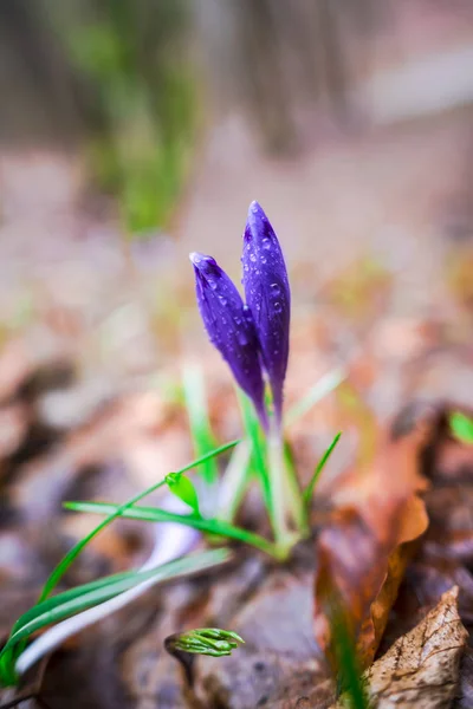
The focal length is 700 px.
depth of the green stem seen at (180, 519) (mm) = 130
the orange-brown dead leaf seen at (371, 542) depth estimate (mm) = 139
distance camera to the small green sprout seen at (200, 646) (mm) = 116
